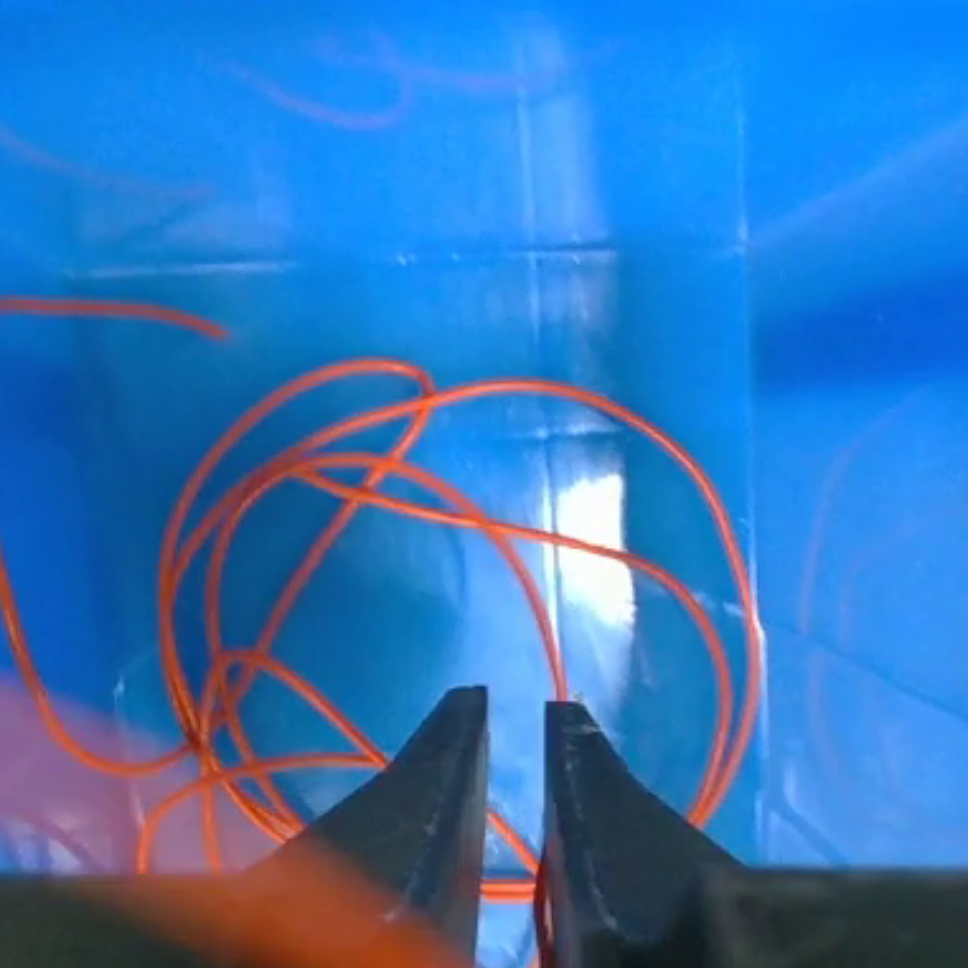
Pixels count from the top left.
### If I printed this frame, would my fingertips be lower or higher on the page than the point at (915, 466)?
lower

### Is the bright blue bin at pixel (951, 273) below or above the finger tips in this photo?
above

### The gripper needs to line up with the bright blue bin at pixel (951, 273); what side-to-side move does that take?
5.6 centimetres to the right

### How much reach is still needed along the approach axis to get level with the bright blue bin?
approx. 3.2 centimetres

